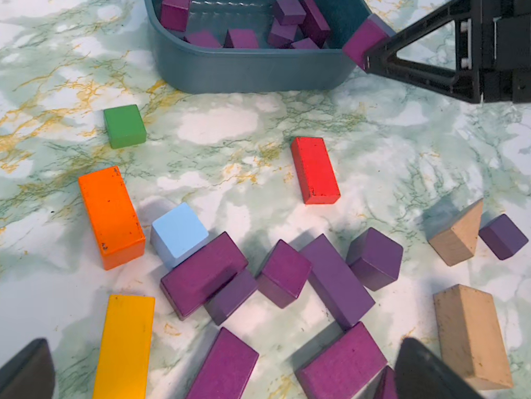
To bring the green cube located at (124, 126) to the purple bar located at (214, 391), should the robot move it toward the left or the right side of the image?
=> right
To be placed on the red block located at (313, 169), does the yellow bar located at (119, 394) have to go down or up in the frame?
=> up
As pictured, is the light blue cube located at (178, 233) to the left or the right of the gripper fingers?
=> left
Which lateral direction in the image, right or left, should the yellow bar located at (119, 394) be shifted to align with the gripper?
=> right
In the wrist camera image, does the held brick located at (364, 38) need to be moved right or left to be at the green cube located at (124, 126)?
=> left
